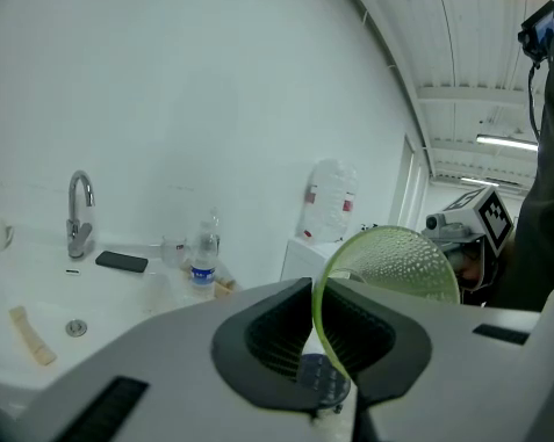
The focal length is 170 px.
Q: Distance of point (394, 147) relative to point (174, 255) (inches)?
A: 90.1 inches.
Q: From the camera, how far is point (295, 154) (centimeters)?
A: 85.9 centimeters.
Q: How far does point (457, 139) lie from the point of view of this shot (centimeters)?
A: 204.9 centimeters.
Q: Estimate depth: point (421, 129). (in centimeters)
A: 209.5 centimeters.
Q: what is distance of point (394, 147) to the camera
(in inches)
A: 66.1 inches.
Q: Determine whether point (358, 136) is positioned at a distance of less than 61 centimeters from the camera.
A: No.
